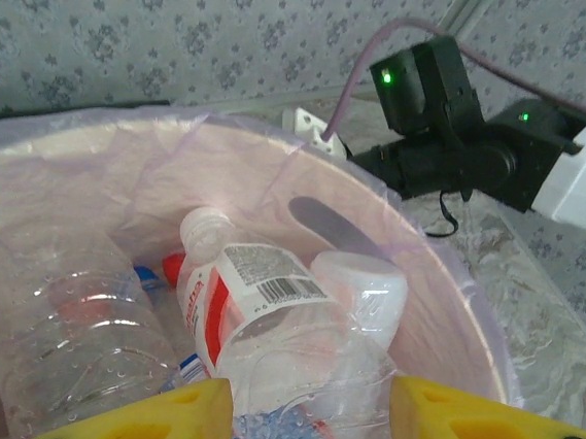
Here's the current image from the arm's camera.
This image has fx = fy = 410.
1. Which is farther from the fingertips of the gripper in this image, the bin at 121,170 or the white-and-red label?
The bin
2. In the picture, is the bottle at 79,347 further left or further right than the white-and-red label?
Left
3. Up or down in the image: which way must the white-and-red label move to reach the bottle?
Down
